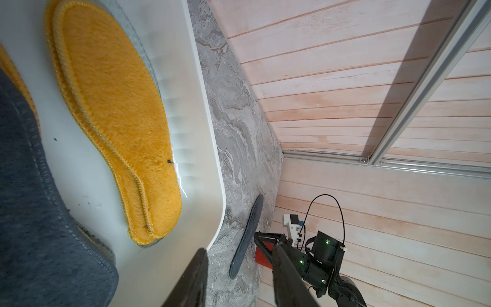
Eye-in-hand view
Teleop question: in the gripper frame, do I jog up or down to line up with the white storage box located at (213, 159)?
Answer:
down
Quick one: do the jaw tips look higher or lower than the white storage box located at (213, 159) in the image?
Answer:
lower
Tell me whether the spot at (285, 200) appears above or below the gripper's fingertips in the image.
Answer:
above
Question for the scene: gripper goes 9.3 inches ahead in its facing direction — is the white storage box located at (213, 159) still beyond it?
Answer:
no
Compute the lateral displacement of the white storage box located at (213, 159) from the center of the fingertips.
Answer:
1.5 inches to the left
